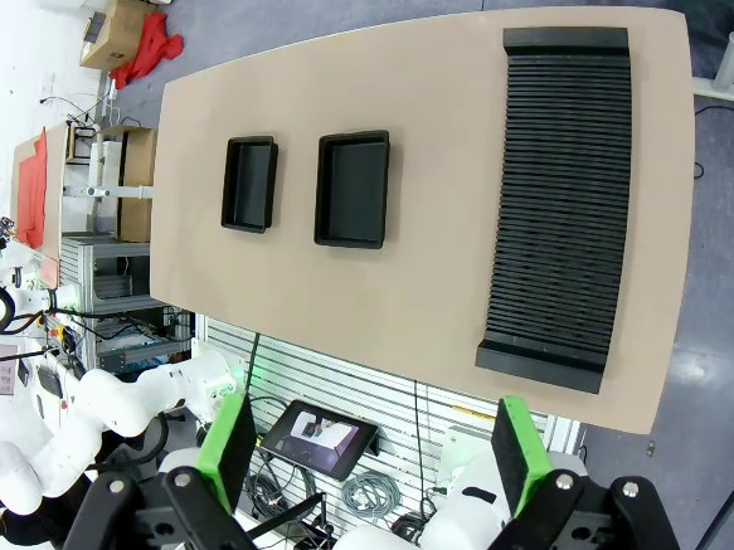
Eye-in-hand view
Input: The point at <93, 102>: how much farther than the point at <613, 360>? (Unit: inches) Just the number.
Output: 95.2
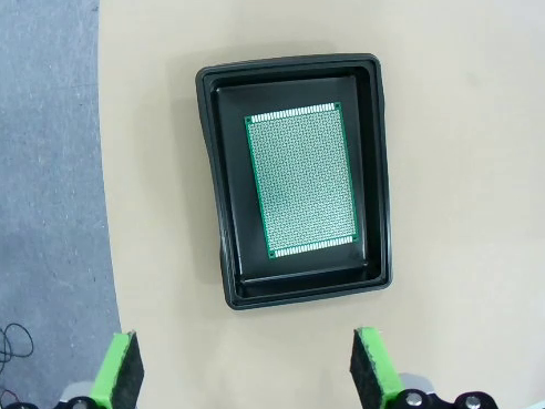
Input: The point at <43, 133>: how much farther than the point at <358, 212>? (Unit: inches) Just the number.
Output: 30.1
